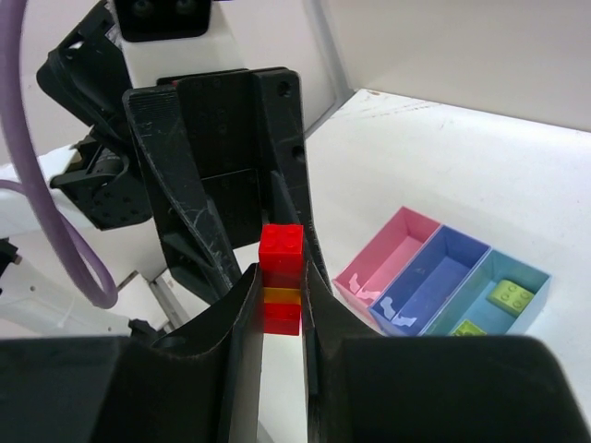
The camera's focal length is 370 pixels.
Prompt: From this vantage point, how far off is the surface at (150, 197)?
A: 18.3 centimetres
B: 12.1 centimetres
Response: A: 18.3 centimetres

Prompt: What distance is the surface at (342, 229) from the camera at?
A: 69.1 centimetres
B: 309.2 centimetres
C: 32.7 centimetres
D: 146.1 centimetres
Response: A: 69.1 centimetres

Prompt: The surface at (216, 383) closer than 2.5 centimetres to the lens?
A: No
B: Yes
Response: A: No

